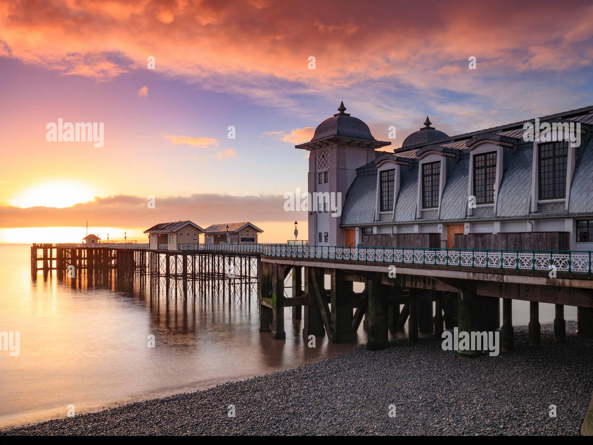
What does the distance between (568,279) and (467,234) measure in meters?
8.48

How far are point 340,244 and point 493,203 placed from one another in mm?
12335

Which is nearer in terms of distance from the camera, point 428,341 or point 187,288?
point 428,341

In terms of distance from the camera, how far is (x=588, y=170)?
1828cm

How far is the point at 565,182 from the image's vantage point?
1887cm

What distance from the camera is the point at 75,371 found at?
919 inches

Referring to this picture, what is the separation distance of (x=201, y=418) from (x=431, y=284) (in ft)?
34.3

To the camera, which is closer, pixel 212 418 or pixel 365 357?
pixel 212 418

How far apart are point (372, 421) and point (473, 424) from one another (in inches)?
113

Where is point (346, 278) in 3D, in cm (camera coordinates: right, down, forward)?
(277, 310, 2485)

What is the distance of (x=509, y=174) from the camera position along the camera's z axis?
21.4 metres

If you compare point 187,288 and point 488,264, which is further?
point 187,288

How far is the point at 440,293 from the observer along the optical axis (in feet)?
84.0

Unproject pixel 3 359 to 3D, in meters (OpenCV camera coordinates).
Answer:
(-16.31, 7.64, 25.77)

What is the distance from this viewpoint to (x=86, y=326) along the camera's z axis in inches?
1409

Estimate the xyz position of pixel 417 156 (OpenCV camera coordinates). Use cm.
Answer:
(716, -391, 2651)

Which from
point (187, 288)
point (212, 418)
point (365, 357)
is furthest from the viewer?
point (187, 288)

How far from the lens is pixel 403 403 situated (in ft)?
46.5

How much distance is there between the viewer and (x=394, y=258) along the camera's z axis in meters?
20.6

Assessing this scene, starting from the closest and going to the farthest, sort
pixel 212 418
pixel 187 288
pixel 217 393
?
1. pixel 212 418
2. pixel 217 393
3. pixel 187 288

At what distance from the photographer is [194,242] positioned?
185 ft

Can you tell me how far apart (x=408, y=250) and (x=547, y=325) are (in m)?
15.7

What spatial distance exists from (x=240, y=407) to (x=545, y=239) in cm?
1345
